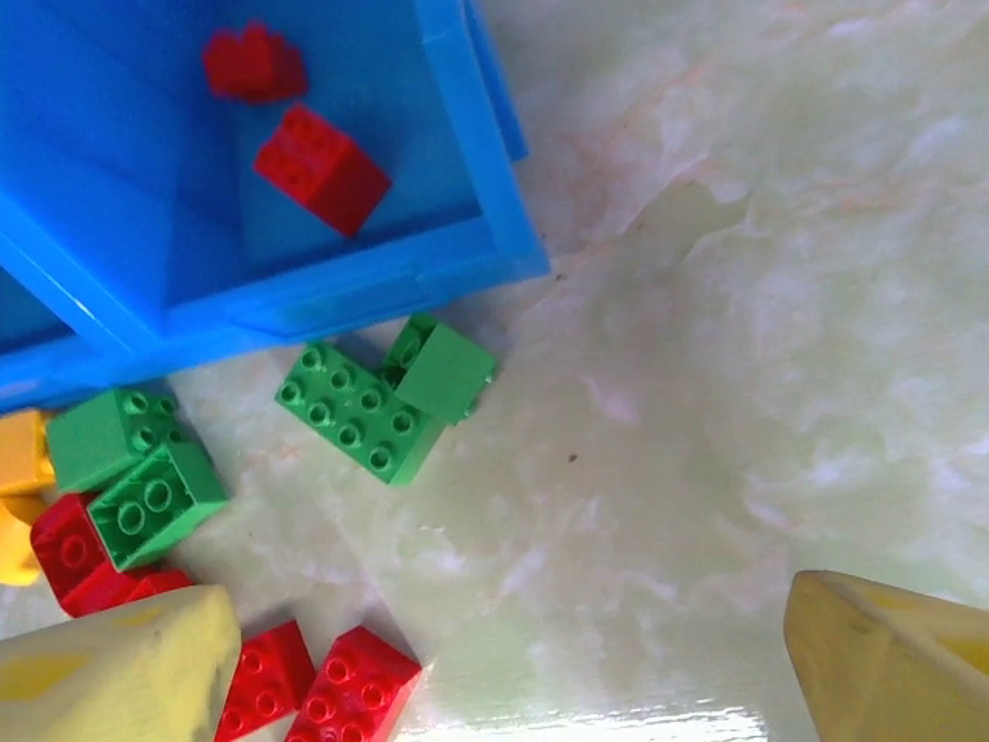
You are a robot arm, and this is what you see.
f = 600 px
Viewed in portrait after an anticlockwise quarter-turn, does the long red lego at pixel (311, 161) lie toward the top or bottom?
bottom

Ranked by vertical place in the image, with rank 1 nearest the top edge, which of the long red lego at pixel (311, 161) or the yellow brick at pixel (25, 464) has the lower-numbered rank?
the long red lego

